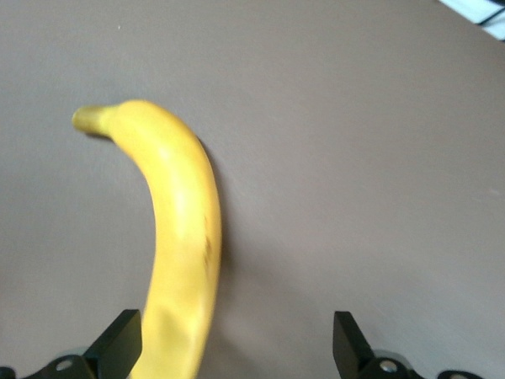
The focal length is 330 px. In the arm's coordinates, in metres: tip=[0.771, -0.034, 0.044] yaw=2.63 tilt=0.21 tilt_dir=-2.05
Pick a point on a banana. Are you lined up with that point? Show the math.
Banana: at (181, 252)
Where the gripper would land: (242, 312)
Gap right in the picture ~ -0.029 m
Gap up in the picture ~ 0.039 m
Picture right, in the arm's axes = (cos(yaw), sin(yaw)) = (cos(2.63), sin(2.63)) = (-0.872, 0.490)
Picture up, in the arm's axes = (-sin(yaw), cos(yaw)) = (-0.490, -0.872)
Move = gap right * picture right + gap up * picture up = -0.029 * (-0.872, 0.490) + 0.039 * (-0.490, -0.872) = (0.006, -0.048) m
Target = tip + move = (0.771, -0.034) + (0.006, -0.048) = (0.777, -0.082) m
Distance to move = sqrt(0.006**2 + (-0.048)**2) = 0.048 m
Lined up (within 0.02 m)? 0.048 >= 0.02, so no
